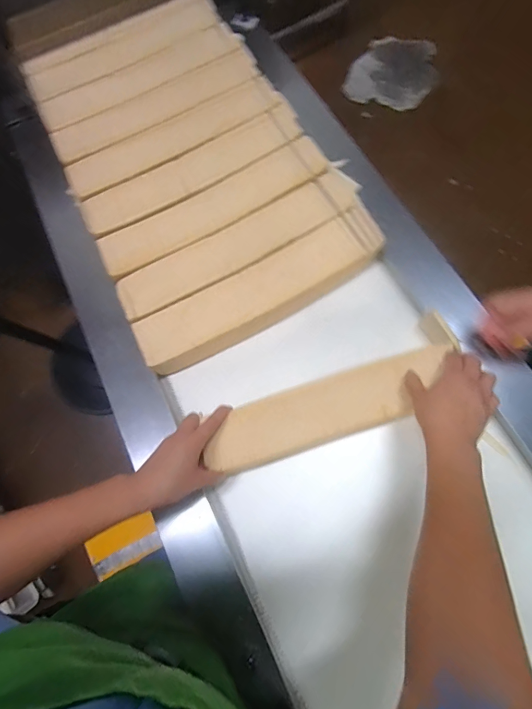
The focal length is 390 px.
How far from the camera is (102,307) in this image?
626 millimetres

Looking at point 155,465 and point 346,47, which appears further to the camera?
point 346,47

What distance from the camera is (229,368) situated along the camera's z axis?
62.4 centimetres

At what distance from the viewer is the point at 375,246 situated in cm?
58.3

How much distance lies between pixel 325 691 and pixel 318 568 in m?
0.132

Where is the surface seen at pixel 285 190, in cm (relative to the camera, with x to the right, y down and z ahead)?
(3.1, -26.1, 62.2)

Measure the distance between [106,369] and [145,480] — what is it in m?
0.242

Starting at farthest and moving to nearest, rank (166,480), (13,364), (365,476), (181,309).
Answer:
(13,364) > (181,309) > (365,476) > (166,480)

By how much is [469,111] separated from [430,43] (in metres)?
0.464

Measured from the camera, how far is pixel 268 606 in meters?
0.493

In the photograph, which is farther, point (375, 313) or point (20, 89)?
point (20, 89)

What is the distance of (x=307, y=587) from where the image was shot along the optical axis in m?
0.496

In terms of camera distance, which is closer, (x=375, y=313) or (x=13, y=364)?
(x=375, y=313)

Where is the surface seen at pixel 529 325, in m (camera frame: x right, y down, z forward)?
(0.327, -0.036, 0.487)

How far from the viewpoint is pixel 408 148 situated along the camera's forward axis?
179.9 cm

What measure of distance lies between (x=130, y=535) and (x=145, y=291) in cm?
105.9

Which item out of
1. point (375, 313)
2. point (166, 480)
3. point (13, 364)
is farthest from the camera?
point (13, 364)

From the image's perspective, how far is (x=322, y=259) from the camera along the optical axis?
57.7cm

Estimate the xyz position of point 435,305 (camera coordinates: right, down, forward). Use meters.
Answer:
(0.279, -0.080, 0.645)

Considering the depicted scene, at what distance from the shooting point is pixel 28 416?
152.8 centimetres

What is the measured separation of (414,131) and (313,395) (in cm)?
175.4

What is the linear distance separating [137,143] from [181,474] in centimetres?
57.5

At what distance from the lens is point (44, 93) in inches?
28.99
